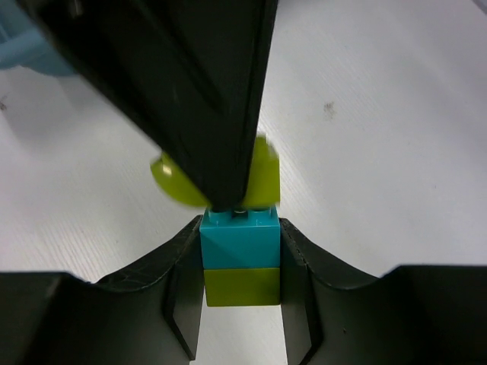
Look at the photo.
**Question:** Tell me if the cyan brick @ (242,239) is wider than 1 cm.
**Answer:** yes

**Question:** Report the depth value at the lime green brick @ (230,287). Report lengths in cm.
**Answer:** The camera is 12.5 cm from the lime green brick @ (230,287).

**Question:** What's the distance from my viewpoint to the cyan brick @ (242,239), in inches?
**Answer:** The depth is 4.6 in.

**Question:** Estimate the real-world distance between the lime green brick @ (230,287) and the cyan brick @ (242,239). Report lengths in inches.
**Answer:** Approximately 0.9 in.

